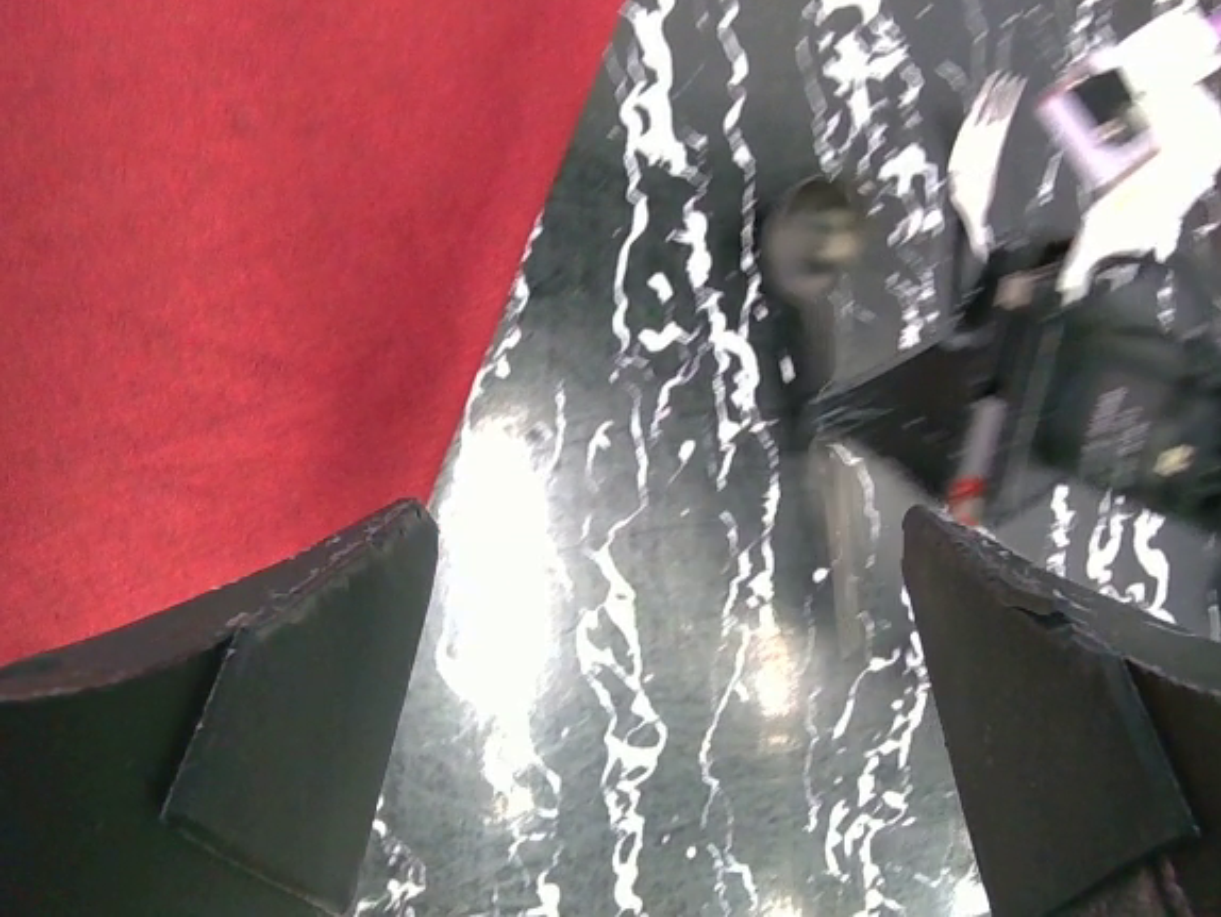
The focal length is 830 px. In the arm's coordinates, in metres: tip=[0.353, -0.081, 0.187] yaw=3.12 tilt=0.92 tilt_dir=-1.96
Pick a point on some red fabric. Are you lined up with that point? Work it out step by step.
Red fabric: at (290, 109)
Where the gripper would land, going straight down: (472, 452)
Gap right in the image ≈ -0.063 m
Gap up in the image ≈ 0.117 m
Image right, in the arm's axes = (cos(yaw), sin(yaw)) = (cos(3.12), sin(3.12)) = (-1.000, 0.022)
Image up, in the arm's axes = (-sin(yaw), cos(yaw)) = (-0.022, -1.000)
Move = gap right · image right + gap up · image up = -0.063 · (-1.000, 0.022) + 0.117 · (-0.022, -1.000) = (0.060, -0.118) m
New position = tip + move = (0.353, -0.081) + (0.060, -0.118) = (0.413, -0.199) m
Length of the move = √(0.060² + (-0.118)²) = 0.132 m
Lined up (within 0.02 m)? 0.132 ≥ 0.02, so no
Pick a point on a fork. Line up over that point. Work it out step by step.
Fork: at (971, 173)
Where the gripper would land, going straight down: (472, 452)
Gap right in the image ≈ 0.239 m
Gap up in the image ≈ 0.132 m
Image right, in the arm's axes = (cos(yaw), sin(yaw)) = (cos(3.12), sin(3.12)) = (-1.000, 0.022)
Image up, in the arm's axes = (-sin(yaw), cos(yaw)) = (-0.022, -1.000)
Move = gap right · image right + gap up · image up = 0.239 · (-1.000, 0.022) + 0.132 · (-0.022, -1.000) = (-0.242, -0.127) m
New position = tip + move = (0.353, -0.081) + (-0.242, -0.127) = (0.111, -0.208) m
Length of the move = √((-0.242)² + (-0.127)²) = 0.273 m
Already lined up (within 0.02 m)? 0.273 ≥ 0.02, so no
